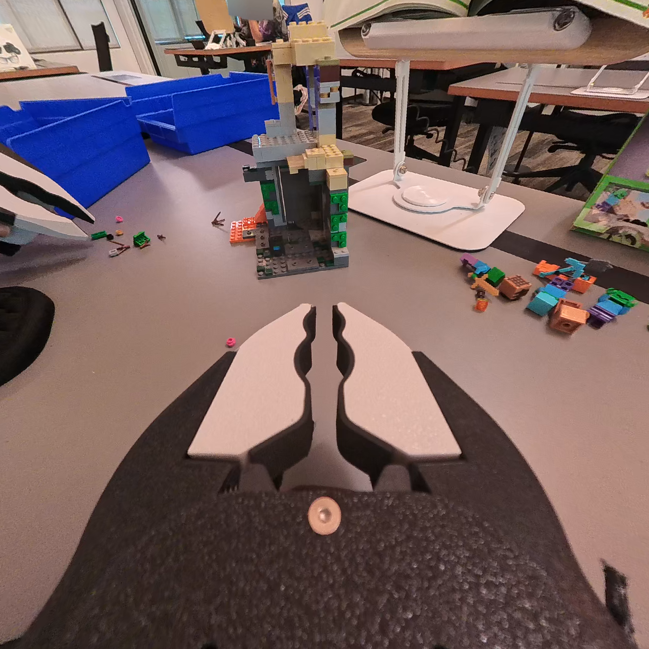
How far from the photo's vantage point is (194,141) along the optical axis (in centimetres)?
56.9

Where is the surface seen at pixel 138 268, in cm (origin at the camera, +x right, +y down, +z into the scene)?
(-20.9, -6.3, 30.5)

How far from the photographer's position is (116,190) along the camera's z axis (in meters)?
0.464

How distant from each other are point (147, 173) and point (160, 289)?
386 millimetres

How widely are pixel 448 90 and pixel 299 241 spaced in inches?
60.92

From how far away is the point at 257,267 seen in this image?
297mm

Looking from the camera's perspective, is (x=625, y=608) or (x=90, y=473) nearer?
(x=625, y=608)

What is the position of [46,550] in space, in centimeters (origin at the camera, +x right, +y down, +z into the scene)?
(-14.1, 11.4, 13.8)

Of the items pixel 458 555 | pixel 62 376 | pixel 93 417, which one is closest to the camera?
pixel 458 555

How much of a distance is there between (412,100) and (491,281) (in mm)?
2010

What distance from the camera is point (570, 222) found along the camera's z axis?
0.336 m

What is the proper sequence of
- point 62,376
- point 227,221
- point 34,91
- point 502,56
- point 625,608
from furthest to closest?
1. point 34,91
2. point 227,221
3. point 502,56
4. point 62,376
5. point 625,608

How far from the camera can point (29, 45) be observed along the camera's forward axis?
4.924 metres

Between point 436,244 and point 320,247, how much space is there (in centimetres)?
13.5

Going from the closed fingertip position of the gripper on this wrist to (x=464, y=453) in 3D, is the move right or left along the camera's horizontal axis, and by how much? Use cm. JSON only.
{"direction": "right", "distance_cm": 3.3}

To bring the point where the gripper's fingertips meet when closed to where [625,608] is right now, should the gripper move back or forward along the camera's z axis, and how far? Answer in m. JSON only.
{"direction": "back", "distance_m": 0.028}

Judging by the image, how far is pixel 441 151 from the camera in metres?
1.748

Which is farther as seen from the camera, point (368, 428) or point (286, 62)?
point (286, 62)

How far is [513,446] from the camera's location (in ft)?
0.214

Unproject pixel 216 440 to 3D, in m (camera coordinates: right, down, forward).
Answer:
(-0.026, 0.028, 0.066)

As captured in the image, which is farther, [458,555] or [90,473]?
[90,473]

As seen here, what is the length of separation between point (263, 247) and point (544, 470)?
303 mm

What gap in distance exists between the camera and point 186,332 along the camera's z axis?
237mm

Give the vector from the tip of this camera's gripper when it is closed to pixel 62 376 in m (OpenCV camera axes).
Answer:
(-0.202, 0.048, 0.066)

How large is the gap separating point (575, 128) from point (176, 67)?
20.637 ft

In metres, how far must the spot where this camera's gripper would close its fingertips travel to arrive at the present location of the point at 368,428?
0.083

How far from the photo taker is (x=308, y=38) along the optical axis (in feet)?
0.700
